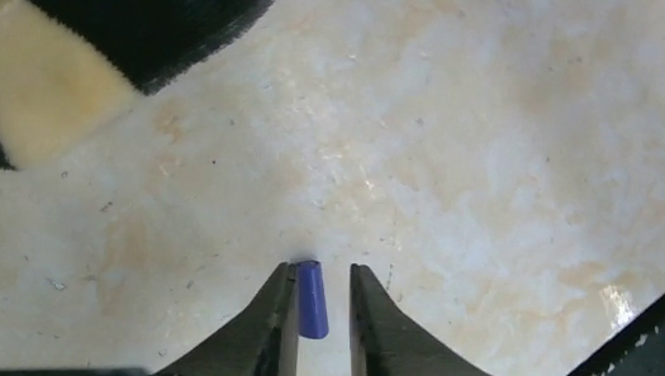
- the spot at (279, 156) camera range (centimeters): 21.9
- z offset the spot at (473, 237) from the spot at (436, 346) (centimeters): 16.2
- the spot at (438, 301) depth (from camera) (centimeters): 25.0
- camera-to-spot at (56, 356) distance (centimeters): 19.5
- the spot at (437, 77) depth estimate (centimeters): 24.0
